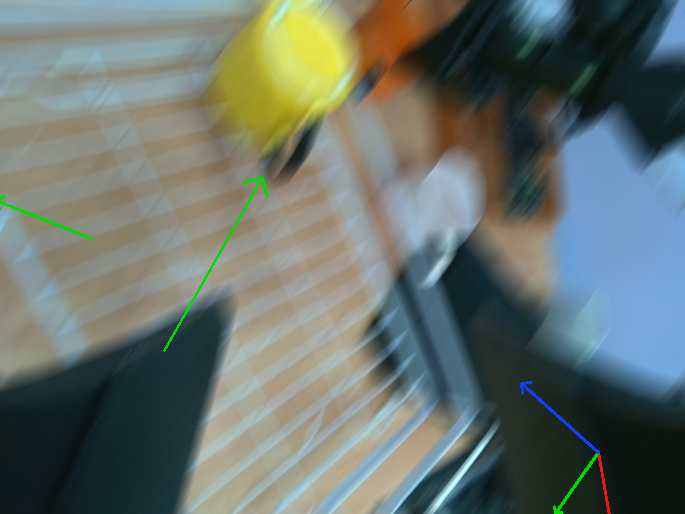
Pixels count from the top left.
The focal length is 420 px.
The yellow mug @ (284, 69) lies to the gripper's left.
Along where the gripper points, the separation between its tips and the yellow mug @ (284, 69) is 19.4 cm.
